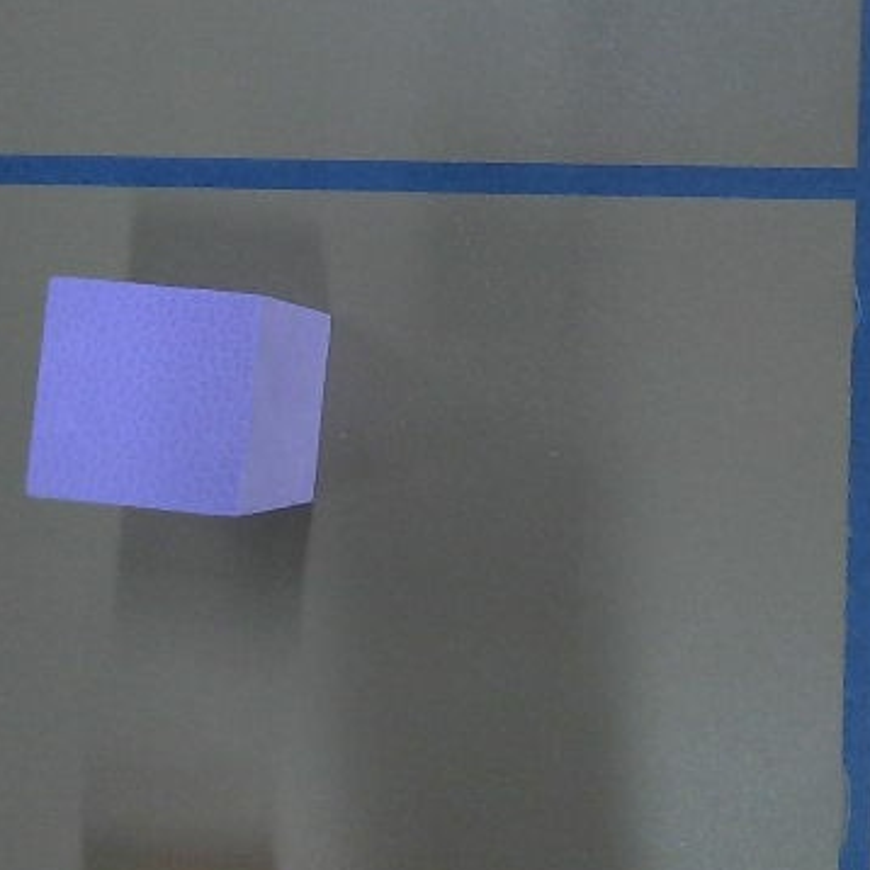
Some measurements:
**Question:** Does the purple block @ (178, 397) fit in 0.18 metres of space side to side? True or false?
**Answer:** true

**Question:** How far is the purple block @ (178, 397) from where the picture was taken?
**Answer:** 0.303 metres

